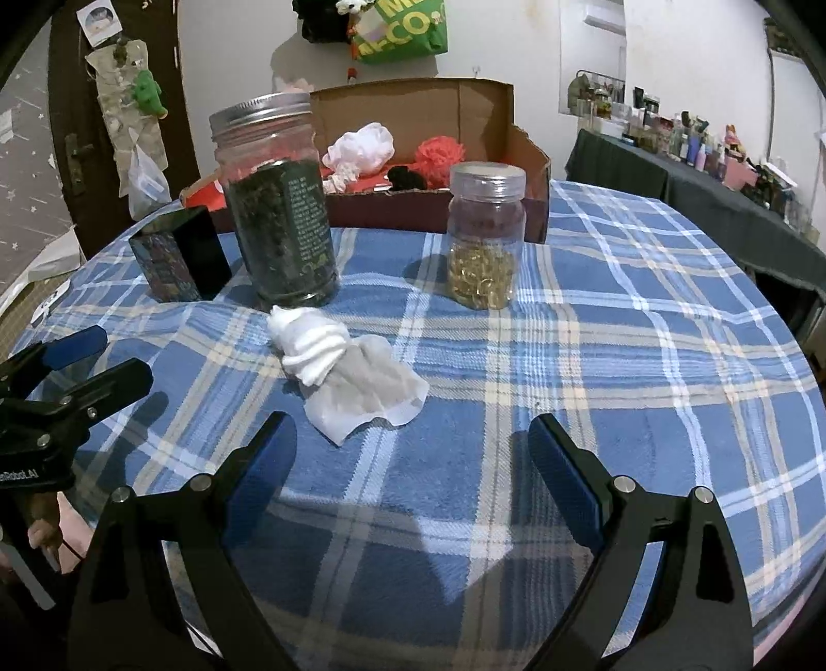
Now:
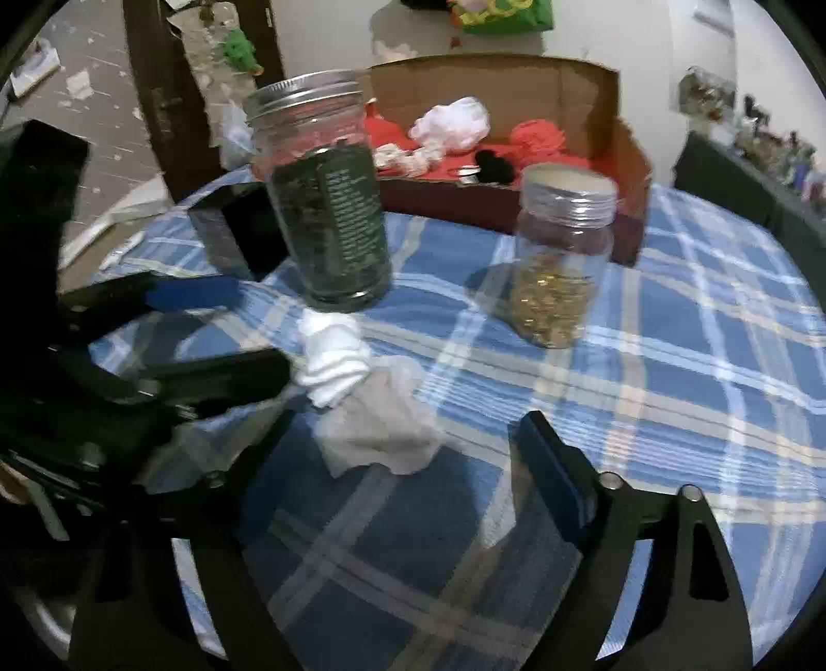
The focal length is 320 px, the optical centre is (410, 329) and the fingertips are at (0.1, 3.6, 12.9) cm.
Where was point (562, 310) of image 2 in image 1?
[495, 276]
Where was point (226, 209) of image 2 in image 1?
[176, 231]
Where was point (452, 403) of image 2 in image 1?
[422, 363]
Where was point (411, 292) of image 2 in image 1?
[358, 288]
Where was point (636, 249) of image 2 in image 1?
[543, 227]
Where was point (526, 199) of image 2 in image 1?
[455, 187]
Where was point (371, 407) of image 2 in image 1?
[356, 375]
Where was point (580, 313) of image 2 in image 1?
[509, 278]
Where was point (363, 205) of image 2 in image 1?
[316, 209]
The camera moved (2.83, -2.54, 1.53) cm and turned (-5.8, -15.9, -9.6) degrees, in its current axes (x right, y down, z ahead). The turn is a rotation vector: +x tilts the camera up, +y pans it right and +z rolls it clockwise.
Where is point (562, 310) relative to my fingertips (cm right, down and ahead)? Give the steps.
Match in image 1: (495, 276)
Lens distortion: too large to triangulate
Depth: about 12.9 cm
Right of the camera: about 6.7 cm
Down from the camera: about -0.8 cm
Offset = (right, down, depth) - fingertips = (6.7, -0.8, 12.9) - (0.1, 3.6, 12.9) = (6.6, -4.4, 0.0) cm
Between the fingers? no
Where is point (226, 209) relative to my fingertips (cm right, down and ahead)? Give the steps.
Match in image 1: (176, 231)
Lens distortion: too large to triangulate
Depth: about 17.2 cm
Right of the camera: about -11.9 cm
Down from the camera: about -7.8 cm
Offset = (right, down, depth) - fingertips = (-11.9, -7.8, 17.2) - (0.1, 3.6, 12.9) = (-12.0, -11.4, 4.3) cm
Between the fingers? no
